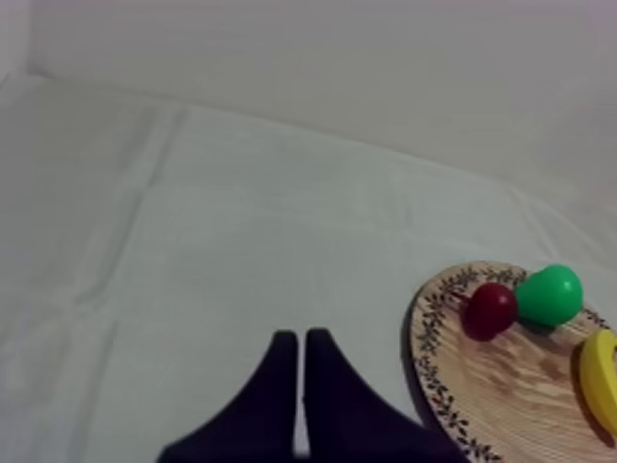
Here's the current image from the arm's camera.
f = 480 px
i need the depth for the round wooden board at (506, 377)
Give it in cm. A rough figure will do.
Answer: 39
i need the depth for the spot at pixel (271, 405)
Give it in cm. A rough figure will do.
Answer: 8
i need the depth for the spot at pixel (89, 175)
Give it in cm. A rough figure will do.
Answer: 45
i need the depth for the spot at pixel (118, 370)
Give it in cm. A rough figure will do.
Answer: 29
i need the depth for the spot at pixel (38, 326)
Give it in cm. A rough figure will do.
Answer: 30
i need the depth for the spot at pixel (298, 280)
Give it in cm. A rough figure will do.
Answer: 42
